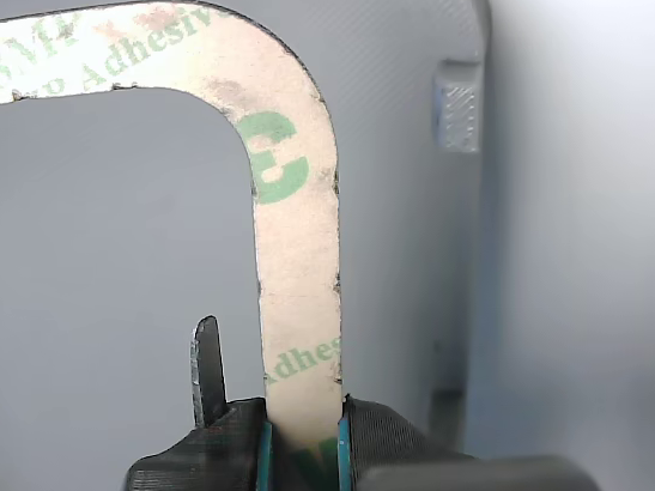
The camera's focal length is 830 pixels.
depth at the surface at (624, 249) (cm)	21.2
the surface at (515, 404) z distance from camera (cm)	23.8
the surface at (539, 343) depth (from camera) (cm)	22.9
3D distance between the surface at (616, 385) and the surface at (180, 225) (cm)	13.5
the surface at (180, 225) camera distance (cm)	17.9
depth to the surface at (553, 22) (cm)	19.3
